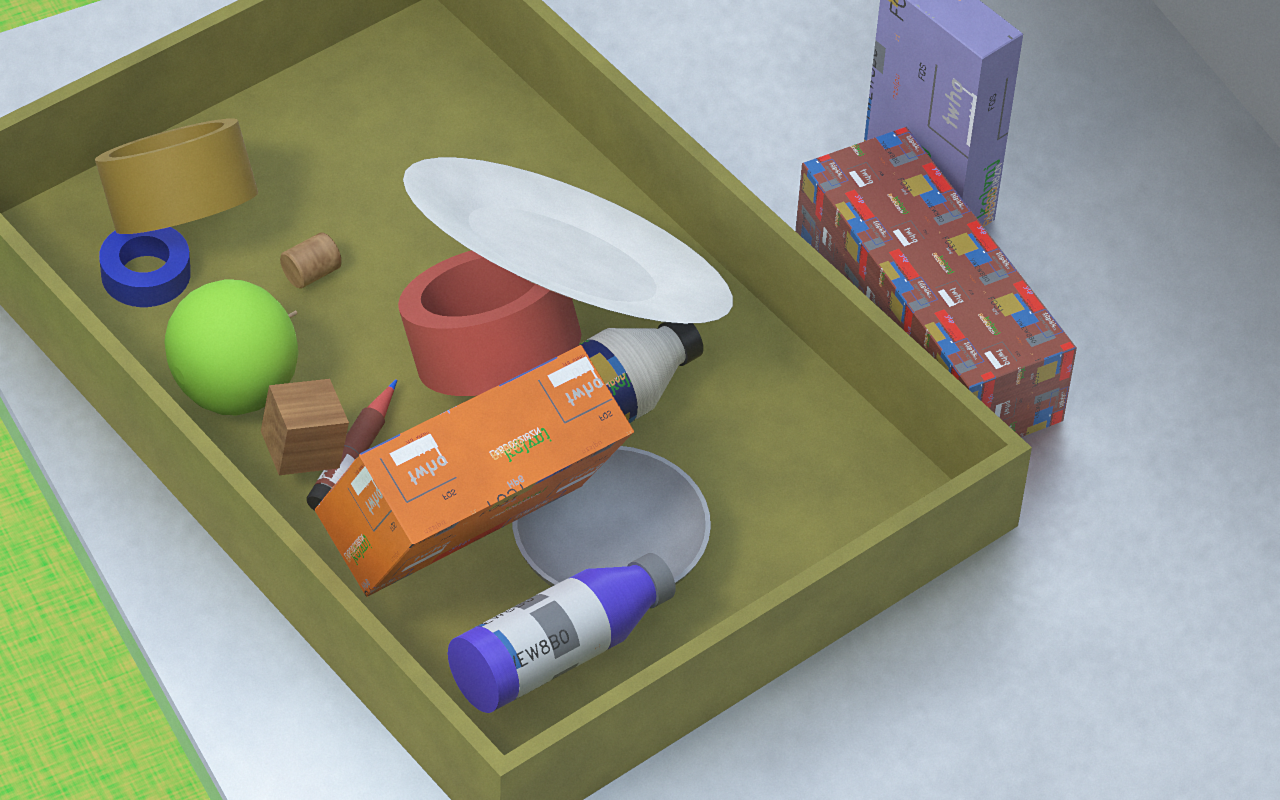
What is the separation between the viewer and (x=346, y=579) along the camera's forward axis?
236.7 cm

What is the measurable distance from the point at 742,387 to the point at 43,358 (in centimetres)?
44.0

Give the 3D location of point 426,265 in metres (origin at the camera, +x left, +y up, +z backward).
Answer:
(0.138, 0.087, -2.537)

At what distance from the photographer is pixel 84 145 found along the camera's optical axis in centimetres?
256.4

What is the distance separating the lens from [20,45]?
2.659 m

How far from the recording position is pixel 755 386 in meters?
2.480

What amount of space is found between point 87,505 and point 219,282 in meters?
0.159

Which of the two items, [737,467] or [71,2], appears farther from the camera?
[71,2]

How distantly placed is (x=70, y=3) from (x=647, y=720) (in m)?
1.705

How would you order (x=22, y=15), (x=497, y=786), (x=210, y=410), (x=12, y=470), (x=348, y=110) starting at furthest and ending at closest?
(x=22, y=15)
(x=12, y=470)
(x=348, y=110)
(x=210, y=410)
(x=497, y=786)

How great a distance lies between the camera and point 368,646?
88.99 inches

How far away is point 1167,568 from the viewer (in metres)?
2.400

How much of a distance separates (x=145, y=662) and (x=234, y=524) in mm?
97

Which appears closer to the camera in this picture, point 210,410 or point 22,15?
point 210,410

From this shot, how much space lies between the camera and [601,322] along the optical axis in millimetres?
2510

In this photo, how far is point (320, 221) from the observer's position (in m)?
2.559

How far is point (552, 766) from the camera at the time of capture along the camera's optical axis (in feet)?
7.288

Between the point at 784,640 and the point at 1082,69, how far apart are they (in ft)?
1.856

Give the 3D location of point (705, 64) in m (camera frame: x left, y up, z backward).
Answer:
(-0.044, 0.228, -2.672)

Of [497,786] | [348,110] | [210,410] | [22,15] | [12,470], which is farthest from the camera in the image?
[22,15]

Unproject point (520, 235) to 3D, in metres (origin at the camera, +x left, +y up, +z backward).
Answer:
(0.074, 0.101, -2.425)

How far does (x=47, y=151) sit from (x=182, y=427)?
287mm

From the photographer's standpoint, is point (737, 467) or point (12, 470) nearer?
point (737, 467)
